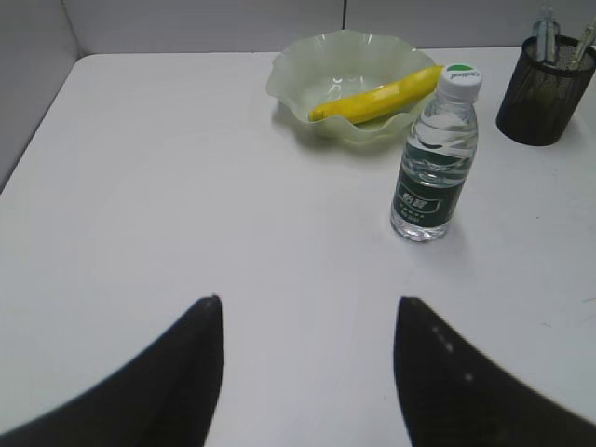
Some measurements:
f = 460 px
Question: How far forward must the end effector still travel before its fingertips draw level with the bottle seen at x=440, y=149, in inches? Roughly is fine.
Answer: About 10in.

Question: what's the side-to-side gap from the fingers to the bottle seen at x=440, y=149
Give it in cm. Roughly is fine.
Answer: From here, 11cm to the right.

